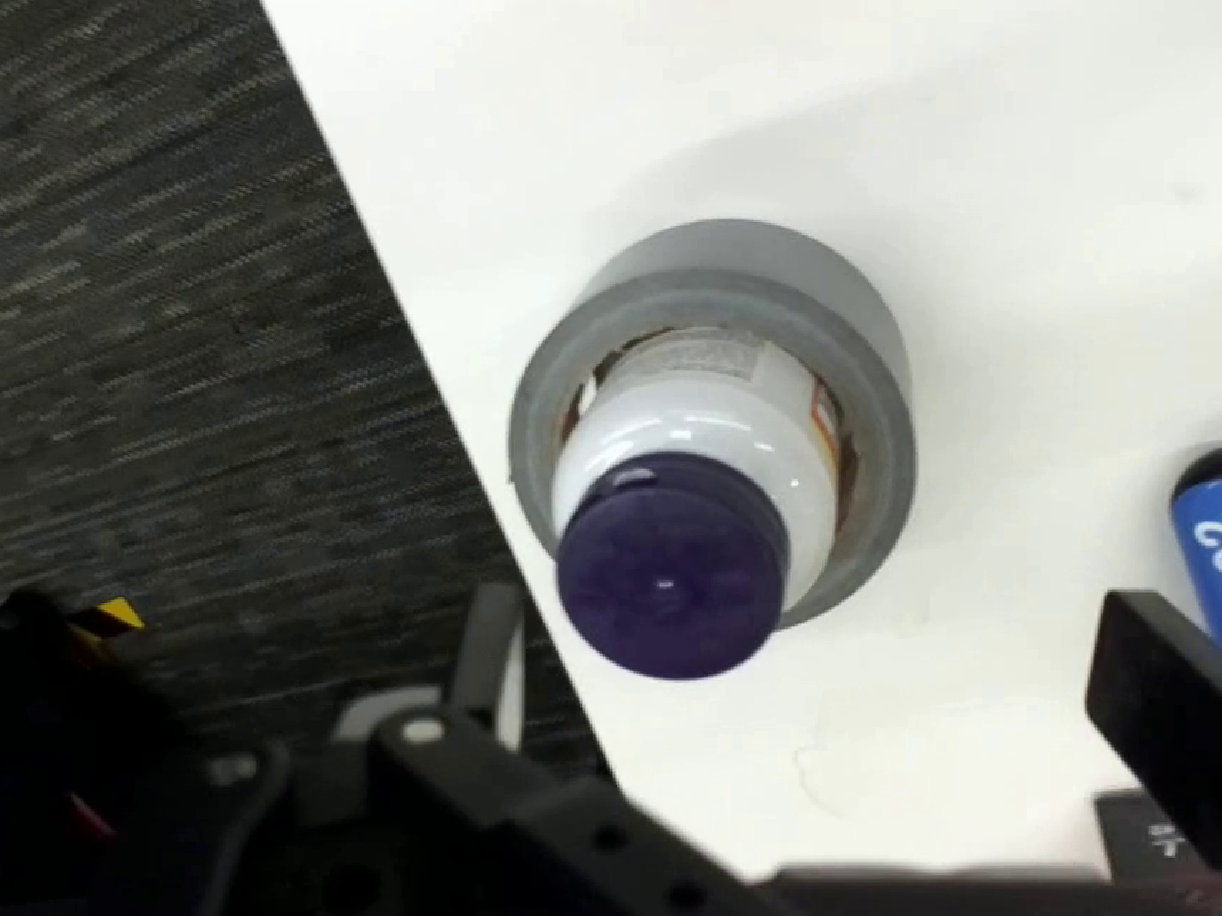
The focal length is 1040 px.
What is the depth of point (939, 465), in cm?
30.0
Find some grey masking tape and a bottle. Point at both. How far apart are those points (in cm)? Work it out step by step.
Grey masking tape: at (740, 275), depth ≈ 23.7 cm
Bottle: at (696, 467), depth ≈ 18.9 cm
Difference across the image ≈ 4.8 cm
Depth difference = 23.7 - 18.9 = 4.8 cm
Straight-line distance = √(difference across the image² + depth difference²) = √(4.8² + 4.8²) = 6.8 cm
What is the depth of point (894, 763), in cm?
35.2
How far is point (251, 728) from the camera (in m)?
1.516
